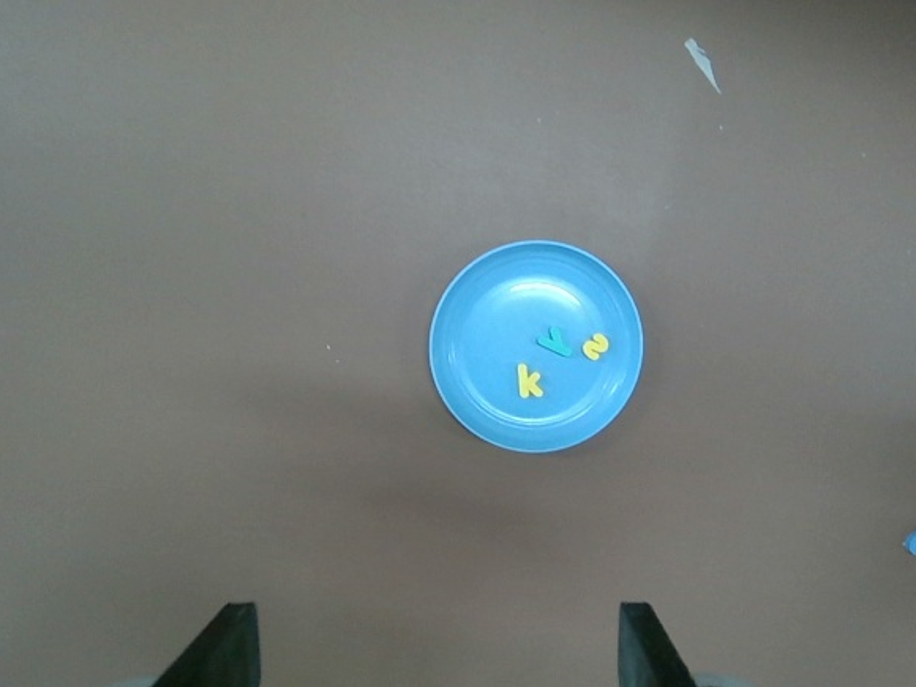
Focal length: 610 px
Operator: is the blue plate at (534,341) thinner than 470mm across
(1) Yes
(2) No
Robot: (1)
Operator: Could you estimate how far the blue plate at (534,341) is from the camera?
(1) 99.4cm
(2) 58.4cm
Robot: (2)
